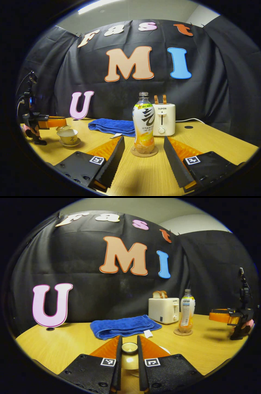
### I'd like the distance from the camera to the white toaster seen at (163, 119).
Roughly 13.0 inches.

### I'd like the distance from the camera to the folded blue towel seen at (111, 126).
Roughly 17.8 inches.

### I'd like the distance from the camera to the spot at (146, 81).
Roughly 26.4 inches.

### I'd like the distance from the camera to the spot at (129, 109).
Roughly 27.4 inches.

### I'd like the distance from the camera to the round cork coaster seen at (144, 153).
Roughly 8.4 inches.

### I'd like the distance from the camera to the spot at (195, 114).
Roughly 19.7 inches.

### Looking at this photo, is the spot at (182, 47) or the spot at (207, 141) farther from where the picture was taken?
The spot at (182, 47).

